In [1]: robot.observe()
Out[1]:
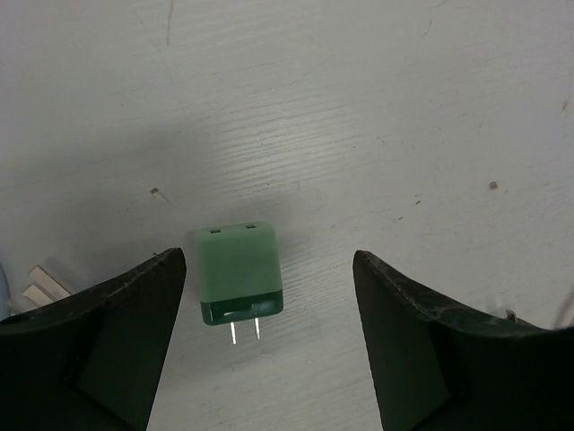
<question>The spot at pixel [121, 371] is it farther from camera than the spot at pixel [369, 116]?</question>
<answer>no</answer>
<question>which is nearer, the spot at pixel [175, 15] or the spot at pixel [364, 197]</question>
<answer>the spot at pixel [175, 15]</answer>
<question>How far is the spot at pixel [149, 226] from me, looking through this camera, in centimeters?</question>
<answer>18.2 centimeters</answer>
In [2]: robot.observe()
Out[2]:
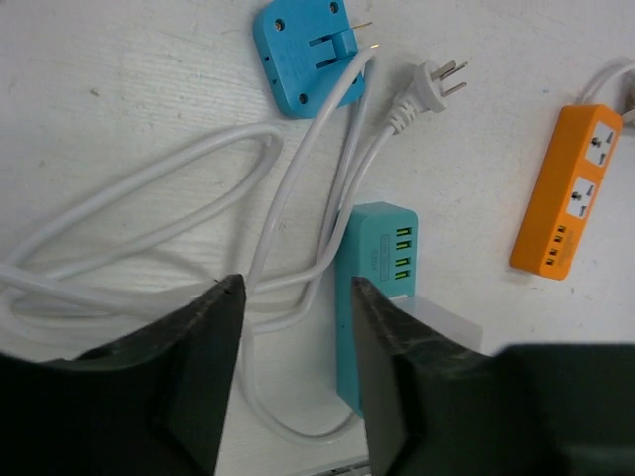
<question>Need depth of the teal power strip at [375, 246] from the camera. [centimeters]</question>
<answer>25.6 centimeters</answer>
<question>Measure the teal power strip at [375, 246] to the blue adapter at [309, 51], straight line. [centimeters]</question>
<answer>12.5 centimeters</answer>
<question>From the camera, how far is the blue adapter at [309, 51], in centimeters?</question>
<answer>21.9 centimeters</answer>
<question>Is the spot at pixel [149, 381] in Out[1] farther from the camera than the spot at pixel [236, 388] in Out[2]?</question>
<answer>no</answer>
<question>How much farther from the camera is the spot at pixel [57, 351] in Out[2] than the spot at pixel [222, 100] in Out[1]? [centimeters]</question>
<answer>3.0 centimeters</answer>
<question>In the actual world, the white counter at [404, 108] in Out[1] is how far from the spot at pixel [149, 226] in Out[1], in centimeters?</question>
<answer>15.8 centimeters</answer>
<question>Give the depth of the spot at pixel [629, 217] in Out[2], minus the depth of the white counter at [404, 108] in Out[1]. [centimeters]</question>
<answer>25.4 centimeters</answer>
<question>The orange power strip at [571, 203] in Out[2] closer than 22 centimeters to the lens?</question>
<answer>no</answer>
